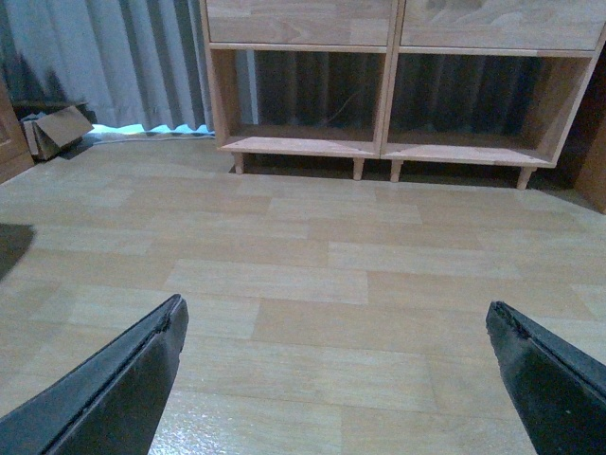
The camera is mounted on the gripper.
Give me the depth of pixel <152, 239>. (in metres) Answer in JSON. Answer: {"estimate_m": 1.044}
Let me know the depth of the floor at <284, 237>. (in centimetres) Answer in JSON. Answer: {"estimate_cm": 106.2}
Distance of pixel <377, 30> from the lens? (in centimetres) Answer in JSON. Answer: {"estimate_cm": 112.2}
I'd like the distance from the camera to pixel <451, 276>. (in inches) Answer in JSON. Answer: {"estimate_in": 36.5}
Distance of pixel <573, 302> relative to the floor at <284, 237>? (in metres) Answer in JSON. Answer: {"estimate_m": 0.715}
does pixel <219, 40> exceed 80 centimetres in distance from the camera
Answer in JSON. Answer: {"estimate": true}
